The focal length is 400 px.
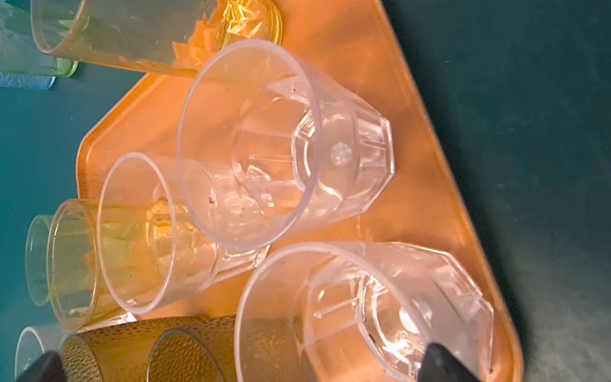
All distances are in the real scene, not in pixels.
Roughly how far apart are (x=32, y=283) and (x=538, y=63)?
405mm

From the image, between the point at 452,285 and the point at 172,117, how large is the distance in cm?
25.7

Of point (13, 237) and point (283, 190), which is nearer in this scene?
point (283, 190)

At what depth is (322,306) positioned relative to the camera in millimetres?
206

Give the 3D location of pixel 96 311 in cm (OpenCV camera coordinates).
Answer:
(-13.5, 7.2, 24.7)

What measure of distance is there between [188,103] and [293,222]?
80 mm

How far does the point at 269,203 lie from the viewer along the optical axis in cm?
23.1

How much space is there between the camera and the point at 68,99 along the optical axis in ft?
1.583

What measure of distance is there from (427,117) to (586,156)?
0.061 metres

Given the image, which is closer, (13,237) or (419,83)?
(419,83)

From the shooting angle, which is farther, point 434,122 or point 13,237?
point 13,237

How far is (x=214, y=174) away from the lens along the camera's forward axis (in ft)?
0.672

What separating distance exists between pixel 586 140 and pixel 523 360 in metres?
0.087

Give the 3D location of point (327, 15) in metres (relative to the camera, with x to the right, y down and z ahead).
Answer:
(0.013, -0.104, 0.248)

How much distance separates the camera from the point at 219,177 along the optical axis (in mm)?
207

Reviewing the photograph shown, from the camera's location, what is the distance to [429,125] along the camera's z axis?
20.7cm

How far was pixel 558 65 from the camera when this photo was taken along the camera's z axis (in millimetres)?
188

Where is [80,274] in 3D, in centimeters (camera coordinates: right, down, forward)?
(-17.3, 6.1, 29.0)

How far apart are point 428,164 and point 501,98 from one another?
0.139 ft

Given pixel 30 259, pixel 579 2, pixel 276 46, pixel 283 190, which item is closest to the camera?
pixel 276 46

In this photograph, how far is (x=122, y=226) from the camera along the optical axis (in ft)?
0.821

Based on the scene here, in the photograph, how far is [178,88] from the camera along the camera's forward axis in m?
0.338

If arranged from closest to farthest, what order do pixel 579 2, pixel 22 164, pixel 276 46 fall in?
pixel 276 46, pixel 579 2, pixel 22 164
